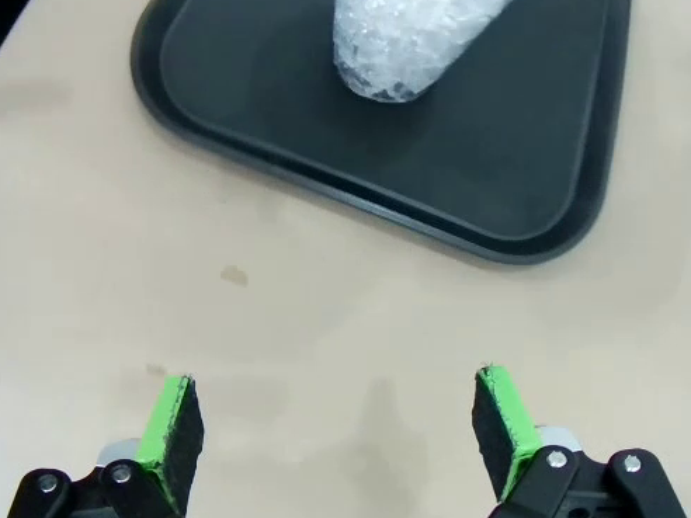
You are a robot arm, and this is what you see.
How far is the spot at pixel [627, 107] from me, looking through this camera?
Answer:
10.9 inches from the camera.
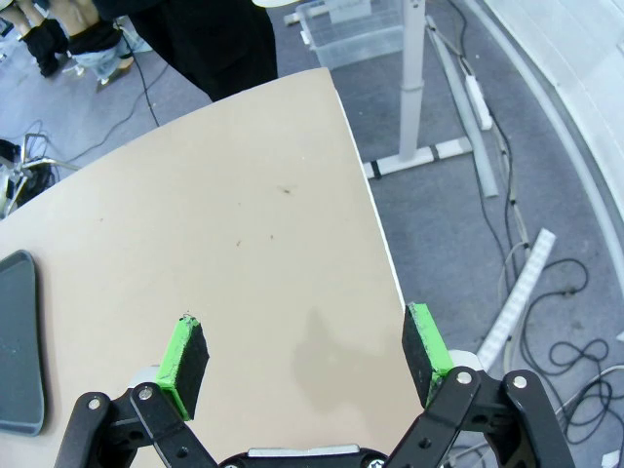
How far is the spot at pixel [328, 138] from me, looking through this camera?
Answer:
14.9 inches from the camera.
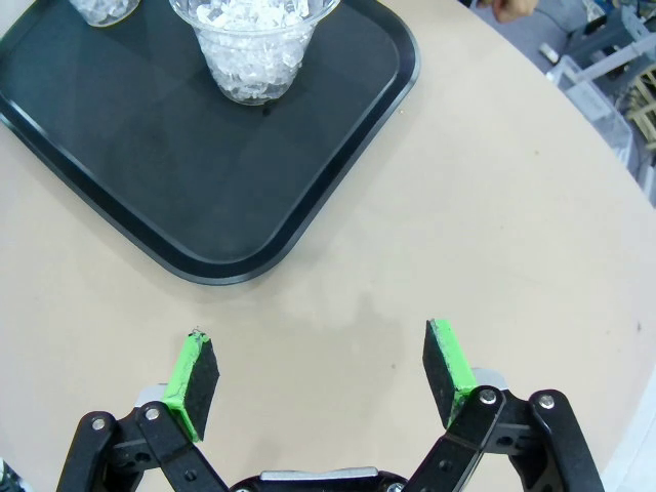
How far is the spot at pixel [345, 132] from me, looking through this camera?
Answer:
10.2 inches from the camera.
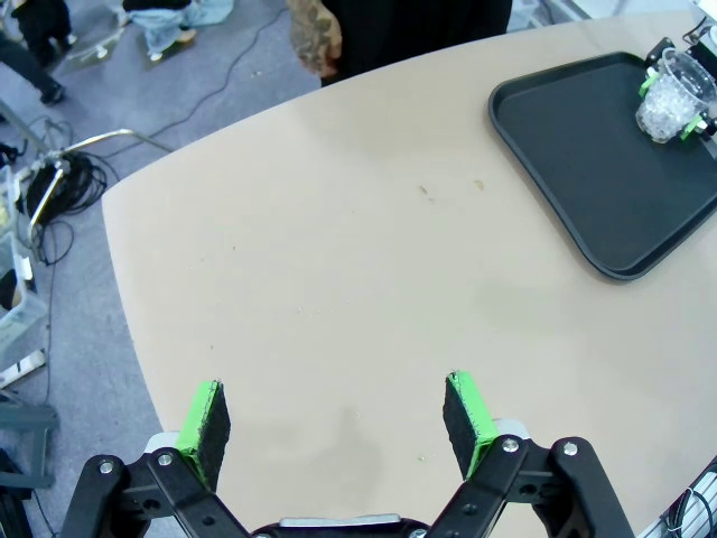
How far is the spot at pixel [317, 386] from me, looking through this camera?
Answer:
13.6 inches from the camera.
